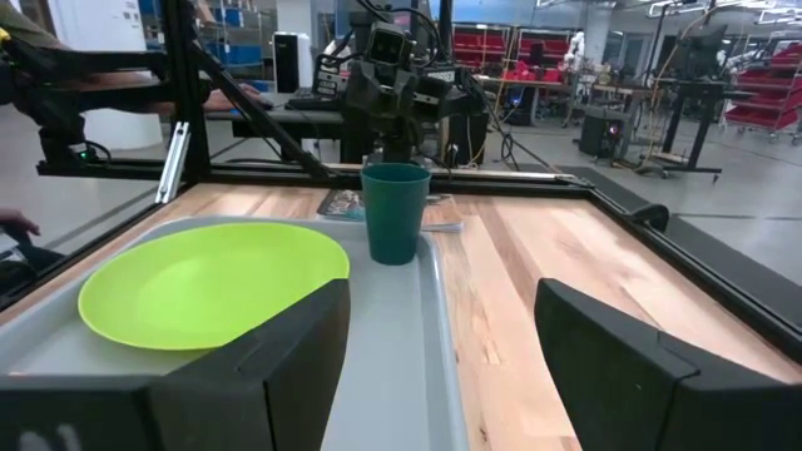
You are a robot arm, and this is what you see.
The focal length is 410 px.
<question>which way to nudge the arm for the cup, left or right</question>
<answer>Left.</answer>
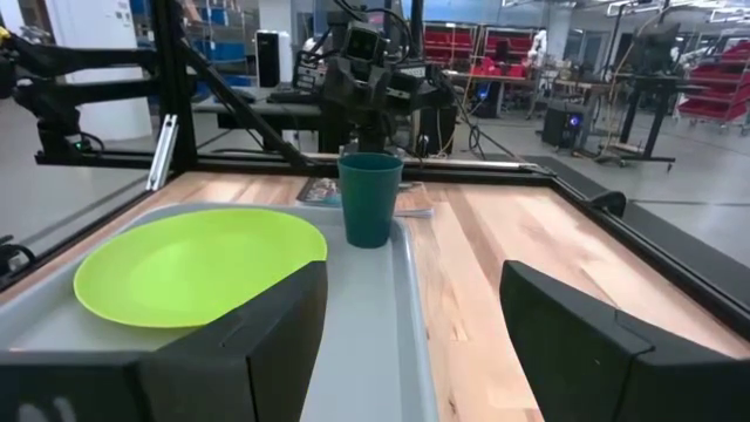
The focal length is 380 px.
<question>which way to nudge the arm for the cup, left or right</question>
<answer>Left.</answer>
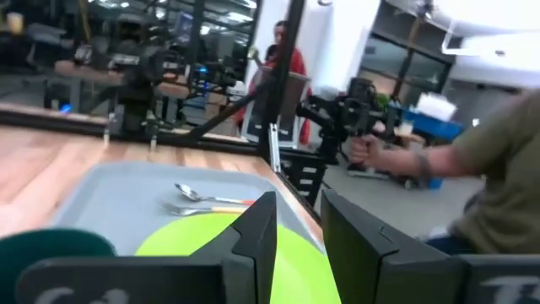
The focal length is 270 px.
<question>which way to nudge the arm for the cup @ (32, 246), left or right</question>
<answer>Left.</answer>
